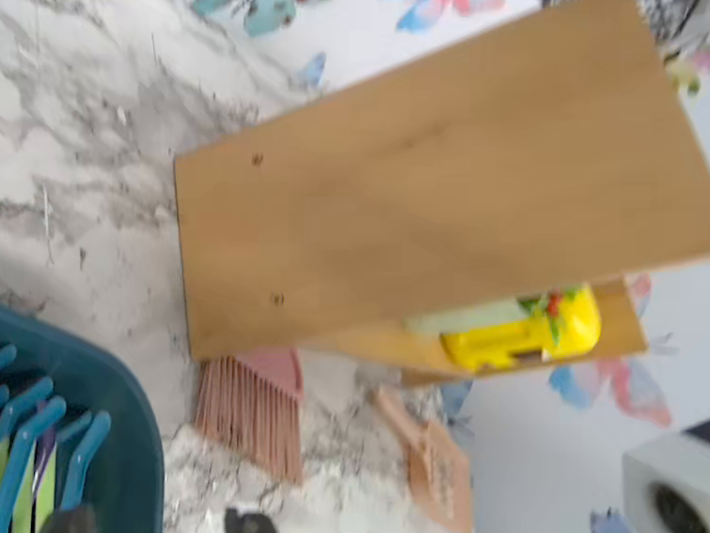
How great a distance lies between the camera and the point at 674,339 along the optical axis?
81.2 centimetres

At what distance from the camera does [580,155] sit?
387mm

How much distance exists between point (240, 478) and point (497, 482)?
0.465m

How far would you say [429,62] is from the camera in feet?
1.386

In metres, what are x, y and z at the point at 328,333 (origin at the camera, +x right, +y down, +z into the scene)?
(-0.020, 0.038, 0.414)

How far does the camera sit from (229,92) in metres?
0.590

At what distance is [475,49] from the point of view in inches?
16.30

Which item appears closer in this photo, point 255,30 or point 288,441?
point 288,441

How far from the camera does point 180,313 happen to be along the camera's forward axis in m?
0.449

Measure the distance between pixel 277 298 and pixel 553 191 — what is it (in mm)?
167

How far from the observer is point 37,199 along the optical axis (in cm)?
34.7

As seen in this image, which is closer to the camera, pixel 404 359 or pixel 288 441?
pixel 288 441

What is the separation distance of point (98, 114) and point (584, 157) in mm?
296

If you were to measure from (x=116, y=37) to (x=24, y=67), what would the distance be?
109 mm

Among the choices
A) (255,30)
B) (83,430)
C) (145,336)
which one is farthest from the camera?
(255,30)

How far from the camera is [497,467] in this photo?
86.4 centimetres

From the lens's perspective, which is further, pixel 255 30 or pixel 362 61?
pixel 362 61

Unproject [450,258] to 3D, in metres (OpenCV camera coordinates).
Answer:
(0.048, -0.006, 0.398)

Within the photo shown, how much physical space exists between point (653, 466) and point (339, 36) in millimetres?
562

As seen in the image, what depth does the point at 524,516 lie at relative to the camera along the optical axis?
33.41 inches

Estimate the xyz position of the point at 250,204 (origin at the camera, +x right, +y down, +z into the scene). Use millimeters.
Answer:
(-73, -40, 445)

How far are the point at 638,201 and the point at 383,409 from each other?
0.360 meters

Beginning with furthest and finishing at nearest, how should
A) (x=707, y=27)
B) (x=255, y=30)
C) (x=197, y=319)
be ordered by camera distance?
(x=707, y=27)
(x=255, y=30)
(x=197, y=319)
